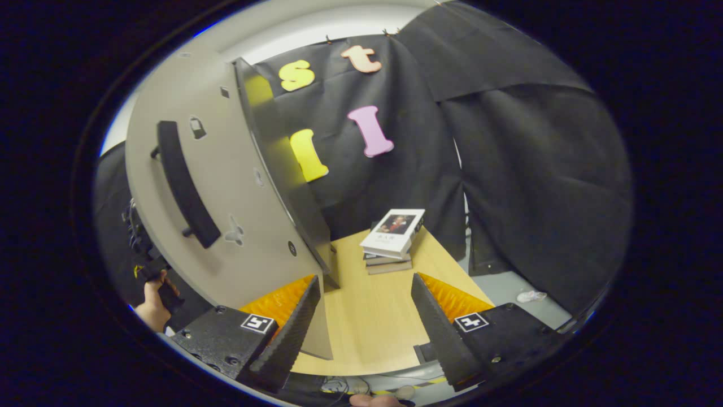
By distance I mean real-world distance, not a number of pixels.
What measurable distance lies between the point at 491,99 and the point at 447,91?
0.883 feet

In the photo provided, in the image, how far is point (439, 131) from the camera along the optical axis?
2.934 feet

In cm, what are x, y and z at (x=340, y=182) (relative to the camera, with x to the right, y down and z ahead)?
(-12.5, -15.8, 95.0)

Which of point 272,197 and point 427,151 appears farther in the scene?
point 427,151

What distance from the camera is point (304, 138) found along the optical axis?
2.836 ft

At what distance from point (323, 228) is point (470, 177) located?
2.982 feet

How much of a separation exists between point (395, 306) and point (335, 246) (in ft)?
1.654

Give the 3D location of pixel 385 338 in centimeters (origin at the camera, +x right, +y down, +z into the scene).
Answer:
(5.4, 37.0, 34.2)

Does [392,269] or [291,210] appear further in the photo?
[392,269]

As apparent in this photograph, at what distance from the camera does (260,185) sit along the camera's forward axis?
1.105 ft

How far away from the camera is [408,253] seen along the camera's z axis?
55.3cm

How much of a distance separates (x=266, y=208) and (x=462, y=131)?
1011 millimetres

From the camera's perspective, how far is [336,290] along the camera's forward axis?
57.9 cm

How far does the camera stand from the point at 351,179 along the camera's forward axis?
3.101 feet

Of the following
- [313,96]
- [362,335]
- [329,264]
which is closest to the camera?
[362,335]

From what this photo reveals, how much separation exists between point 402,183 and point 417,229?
43.2 cm

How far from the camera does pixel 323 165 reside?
3.026 ft

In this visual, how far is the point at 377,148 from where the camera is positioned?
898 mm

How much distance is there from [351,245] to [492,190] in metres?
0.852

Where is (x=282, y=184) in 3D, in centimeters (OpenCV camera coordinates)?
(-21.4, -7.1, 43.8)

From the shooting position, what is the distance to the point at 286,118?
819 millimetres

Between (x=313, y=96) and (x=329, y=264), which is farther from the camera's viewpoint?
(x=313, y=96)

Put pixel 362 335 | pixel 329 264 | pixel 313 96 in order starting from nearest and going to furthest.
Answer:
pixel 362 335 → pixel 329 264 → pixel 313 96
